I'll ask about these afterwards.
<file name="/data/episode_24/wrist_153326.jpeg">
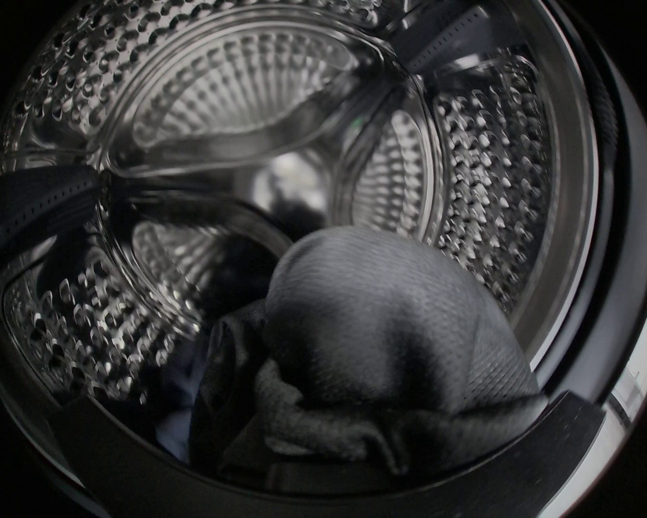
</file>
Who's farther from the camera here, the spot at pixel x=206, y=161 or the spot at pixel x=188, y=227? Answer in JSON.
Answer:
{"value": "spot at pixel x=188, y=227"}
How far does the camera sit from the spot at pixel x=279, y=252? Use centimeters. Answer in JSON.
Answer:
{"value_cm": 18.4}
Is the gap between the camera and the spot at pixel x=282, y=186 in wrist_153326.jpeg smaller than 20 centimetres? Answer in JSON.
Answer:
{"value": true}
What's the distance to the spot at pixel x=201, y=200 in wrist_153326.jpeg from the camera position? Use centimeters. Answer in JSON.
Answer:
{"value_cm": 14.9}
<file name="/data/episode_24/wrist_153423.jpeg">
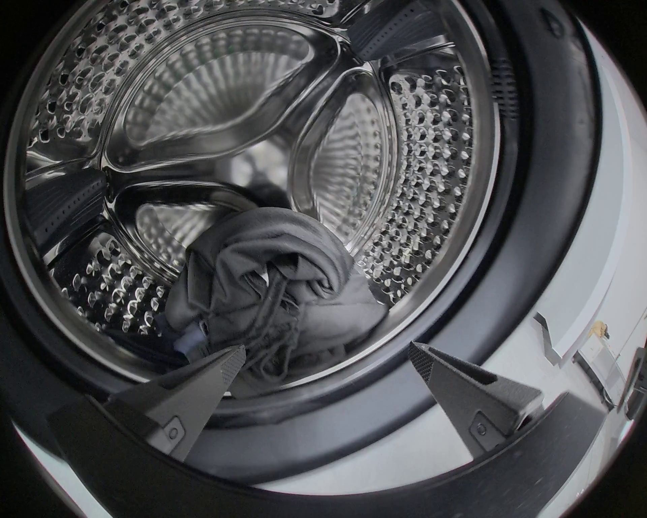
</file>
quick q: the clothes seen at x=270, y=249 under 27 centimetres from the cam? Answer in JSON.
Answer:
{"value": true}
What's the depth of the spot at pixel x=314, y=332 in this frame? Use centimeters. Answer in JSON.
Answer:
{"value_cm": 15.7}
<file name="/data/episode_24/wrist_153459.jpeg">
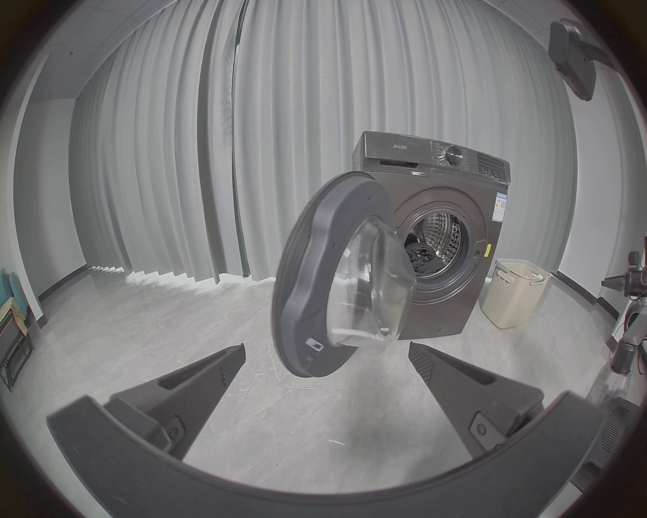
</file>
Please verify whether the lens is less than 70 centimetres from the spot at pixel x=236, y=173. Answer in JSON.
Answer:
{"value": false}
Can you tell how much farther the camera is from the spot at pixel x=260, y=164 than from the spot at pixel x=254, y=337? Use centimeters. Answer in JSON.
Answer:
{"value_cm": 16.3}
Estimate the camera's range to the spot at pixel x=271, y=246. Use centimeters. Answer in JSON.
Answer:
{"value_cm": 118.6}
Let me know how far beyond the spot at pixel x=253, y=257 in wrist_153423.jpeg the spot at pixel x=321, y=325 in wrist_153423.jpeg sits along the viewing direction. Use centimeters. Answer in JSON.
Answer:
{"value_cm": 4.4}
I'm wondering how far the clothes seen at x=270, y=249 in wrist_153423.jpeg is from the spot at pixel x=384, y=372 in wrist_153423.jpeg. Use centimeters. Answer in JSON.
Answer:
{"value_cm": 14.1}
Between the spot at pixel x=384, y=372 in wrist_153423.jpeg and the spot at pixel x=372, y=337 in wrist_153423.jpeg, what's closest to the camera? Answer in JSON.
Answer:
{"value": "spot at pixel x=384, y=372 in wrist_153423.jpeg"}
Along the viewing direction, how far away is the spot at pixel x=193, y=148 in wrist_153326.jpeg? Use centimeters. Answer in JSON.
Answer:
{"value_cm": 13.0}
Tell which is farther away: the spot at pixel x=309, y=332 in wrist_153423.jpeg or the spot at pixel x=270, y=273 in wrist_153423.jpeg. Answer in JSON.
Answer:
{"value": "spot at pixel x=309, y=332 in wrist_153423.jpeg"}
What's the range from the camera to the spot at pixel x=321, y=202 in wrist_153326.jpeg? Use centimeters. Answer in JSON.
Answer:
{"value_cm": 17.6}
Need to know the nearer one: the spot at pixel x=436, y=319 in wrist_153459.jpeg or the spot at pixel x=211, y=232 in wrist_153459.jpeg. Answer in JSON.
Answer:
{"value": "spot at pixel x=436, y=319 in wrist_153459.jpeg"}
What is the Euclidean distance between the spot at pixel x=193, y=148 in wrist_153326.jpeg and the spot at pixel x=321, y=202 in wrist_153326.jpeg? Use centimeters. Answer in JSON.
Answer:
{"value_cm": 14.4}
